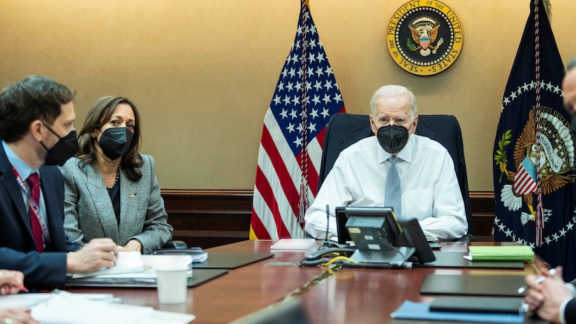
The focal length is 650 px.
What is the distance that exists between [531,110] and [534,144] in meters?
0.24

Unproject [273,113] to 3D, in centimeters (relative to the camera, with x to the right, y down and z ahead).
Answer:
(-10, -36, 480)

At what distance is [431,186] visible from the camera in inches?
131

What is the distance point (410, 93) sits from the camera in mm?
3459

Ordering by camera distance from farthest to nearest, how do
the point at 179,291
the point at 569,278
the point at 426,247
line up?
the point at 569,278, the point at 426,247, the point at 179,291

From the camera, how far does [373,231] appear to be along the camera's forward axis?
222 cm

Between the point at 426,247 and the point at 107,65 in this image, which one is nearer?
the point at 426,247

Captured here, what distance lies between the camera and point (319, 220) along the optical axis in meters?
3.13

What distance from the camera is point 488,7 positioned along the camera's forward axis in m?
4.80

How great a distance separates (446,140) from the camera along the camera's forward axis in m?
3.60

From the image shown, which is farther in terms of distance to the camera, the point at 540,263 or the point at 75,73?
the point at 75,73

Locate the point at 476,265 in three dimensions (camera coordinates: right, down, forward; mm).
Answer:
(642, 354, 2221)

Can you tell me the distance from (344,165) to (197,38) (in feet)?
7.62

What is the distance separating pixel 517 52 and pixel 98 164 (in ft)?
9.55

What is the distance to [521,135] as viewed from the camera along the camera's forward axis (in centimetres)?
442

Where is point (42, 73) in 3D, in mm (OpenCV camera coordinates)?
(-2083, -749, 5568)

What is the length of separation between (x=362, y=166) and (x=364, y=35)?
1829 millimetres

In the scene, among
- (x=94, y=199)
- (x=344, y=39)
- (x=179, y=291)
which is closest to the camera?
(x=179, y=291)

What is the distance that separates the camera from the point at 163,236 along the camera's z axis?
3.10m

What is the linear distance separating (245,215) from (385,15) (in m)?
1.89

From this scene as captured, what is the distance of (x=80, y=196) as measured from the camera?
2.96 metres

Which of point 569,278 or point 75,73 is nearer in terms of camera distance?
point 569,278

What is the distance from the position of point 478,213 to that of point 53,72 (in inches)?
143
